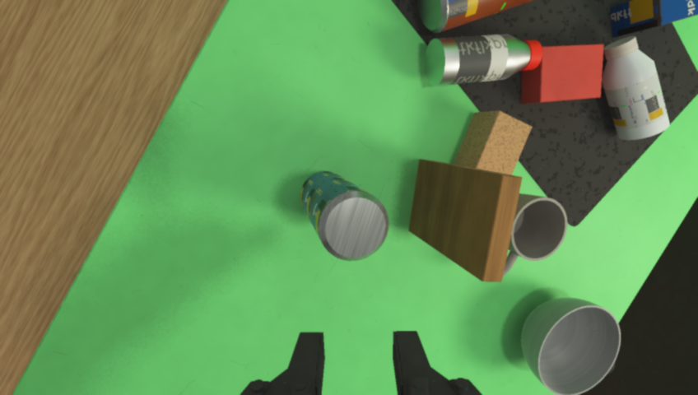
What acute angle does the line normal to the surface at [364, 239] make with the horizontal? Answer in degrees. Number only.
90
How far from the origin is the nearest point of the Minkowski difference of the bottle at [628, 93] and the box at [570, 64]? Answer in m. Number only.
0.013
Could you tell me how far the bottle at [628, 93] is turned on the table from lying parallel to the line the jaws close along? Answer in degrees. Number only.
62
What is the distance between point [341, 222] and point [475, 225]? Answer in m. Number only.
0.115
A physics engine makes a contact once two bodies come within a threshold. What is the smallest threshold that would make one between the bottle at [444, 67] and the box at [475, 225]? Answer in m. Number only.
0.077
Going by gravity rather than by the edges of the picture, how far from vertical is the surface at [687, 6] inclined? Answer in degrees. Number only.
90
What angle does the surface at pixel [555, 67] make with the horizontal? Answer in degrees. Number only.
0
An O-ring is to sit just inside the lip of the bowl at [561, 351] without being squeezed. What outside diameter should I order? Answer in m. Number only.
0.116
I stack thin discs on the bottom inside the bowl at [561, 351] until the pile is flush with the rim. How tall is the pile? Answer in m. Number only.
0.055
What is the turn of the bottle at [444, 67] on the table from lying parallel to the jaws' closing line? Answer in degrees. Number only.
5
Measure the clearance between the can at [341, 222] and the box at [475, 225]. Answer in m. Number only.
0.077
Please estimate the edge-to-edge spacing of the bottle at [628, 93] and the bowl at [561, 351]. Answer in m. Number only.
0.202
